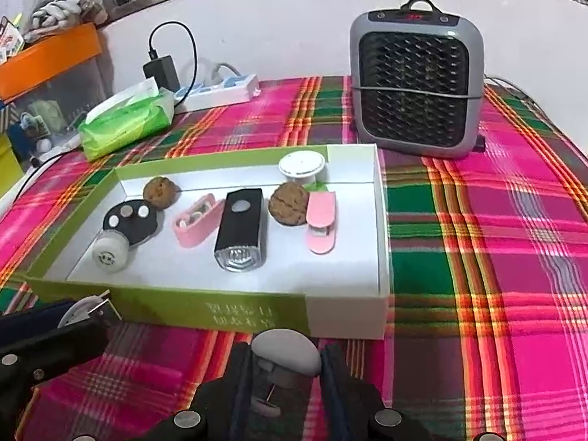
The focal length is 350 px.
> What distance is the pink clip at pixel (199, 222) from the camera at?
237 mm
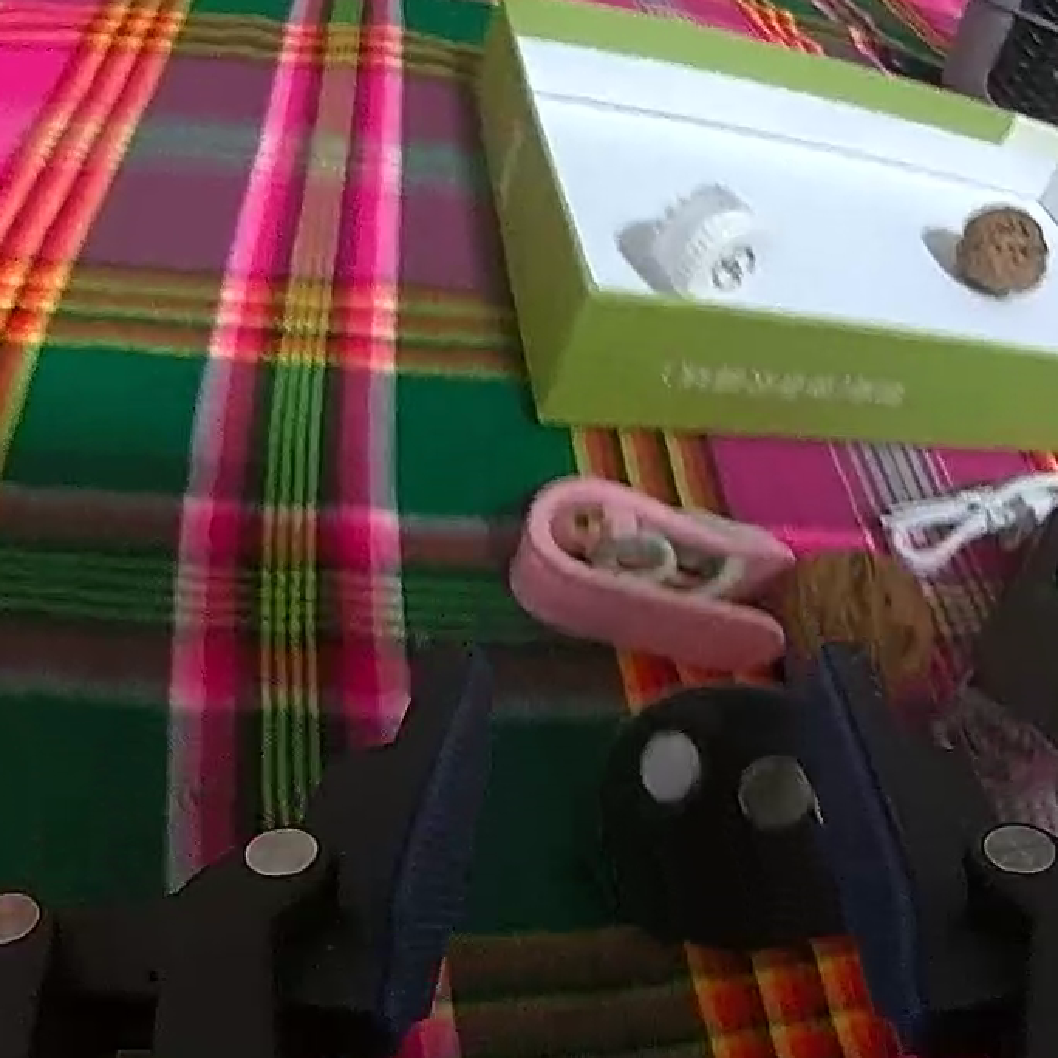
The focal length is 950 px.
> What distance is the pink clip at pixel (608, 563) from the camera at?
165 mm
